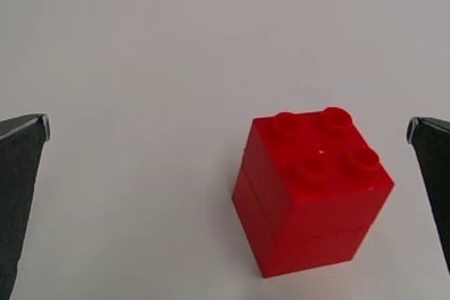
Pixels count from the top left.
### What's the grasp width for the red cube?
around 5.0 cm

